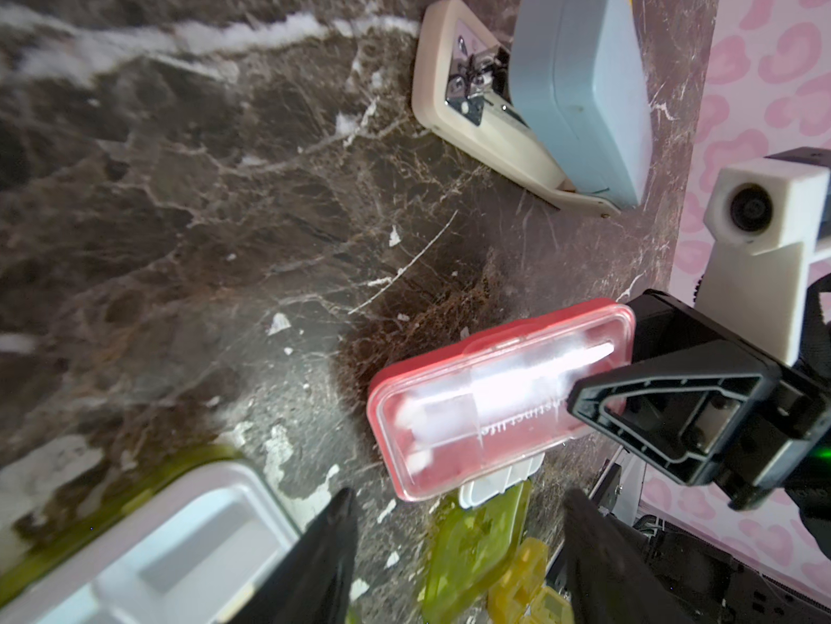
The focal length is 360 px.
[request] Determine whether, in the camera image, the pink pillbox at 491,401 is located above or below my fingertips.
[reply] In the camera image, the pink pillbox at 491,401 is above the fingertips.
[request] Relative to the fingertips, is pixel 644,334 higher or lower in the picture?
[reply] Pixel 644,334 is higher in the picture.
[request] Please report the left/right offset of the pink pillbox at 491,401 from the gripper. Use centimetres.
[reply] Just about 1.3 centimetres to the right.
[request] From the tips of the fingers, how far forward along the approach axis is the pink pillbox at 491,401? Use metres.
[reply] 0.053 metres more.
